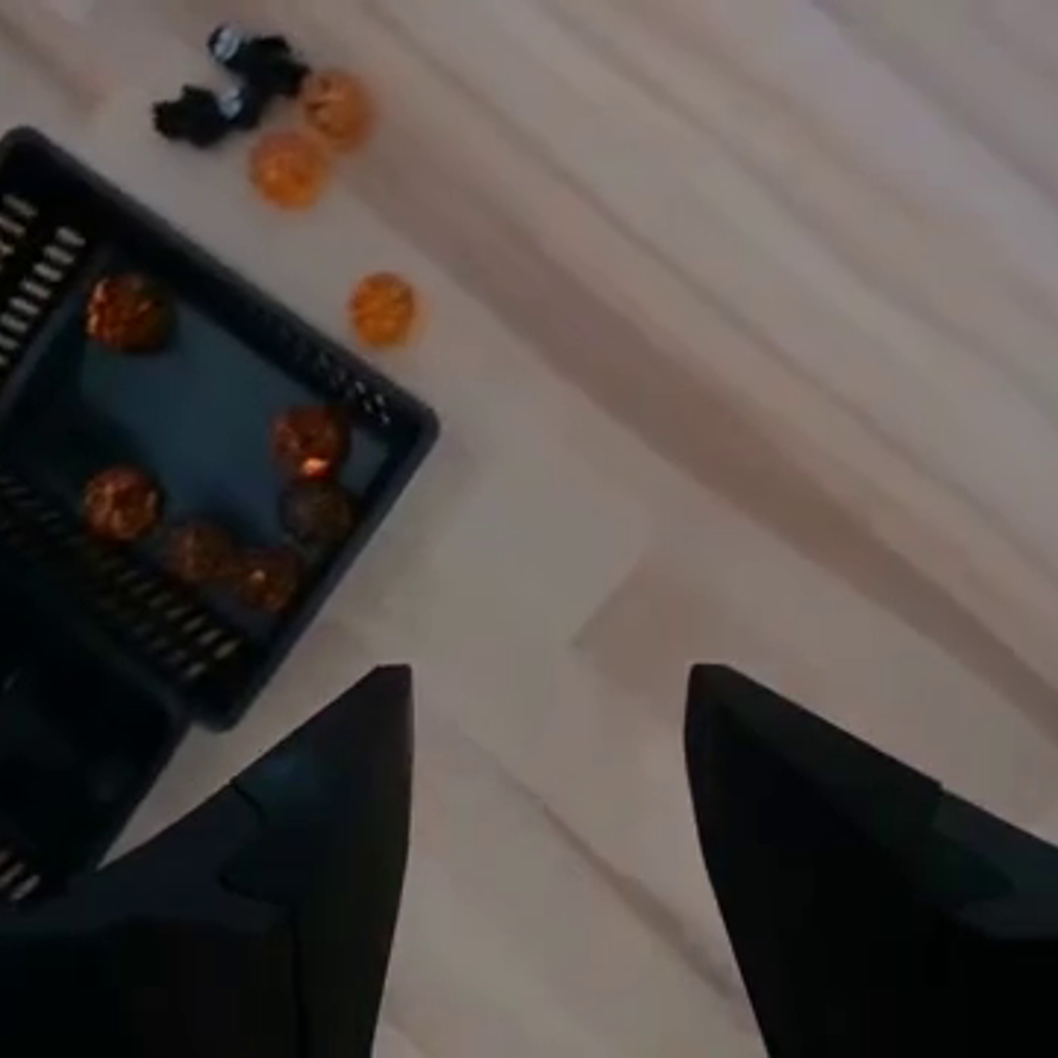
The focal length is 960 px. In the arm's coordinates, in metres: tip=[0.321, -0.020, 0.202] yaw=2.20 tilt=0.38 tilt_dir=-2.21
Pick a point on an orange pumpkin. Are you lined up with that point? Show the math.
Orange pumpkin: at (336, 101)
Spot straight below the gripper: (563, 595)
Error right in the picture ≈ -0.075 m
Error up in the picture ≈ 0.164 m
Picture right, in the arm's axes = (cos(yaw), sin(yaw)) = (cos(2.20), sin(2.20)) = (-0.589, 0.808)
Picture up, in the arm's axes = (-sin(yaw), cos(yaw)) = (-0.808, -0.589)
Move = error right × picture right + error up × picture up = -0.075 × (-0.589, 0.808) + 0.164 × (-0.808, -0.589) = (-0.088, -0.157) m
Goal = tip + move = (0.321, -0.020) + (-0.088, -0.157) = (0.233, -0.177) m
Length of the move = √((-0.088)² + (-0.157)²) = 0.180 m
Lined up (within 0.02 m)? 0.180 ≥ 0.02, so no
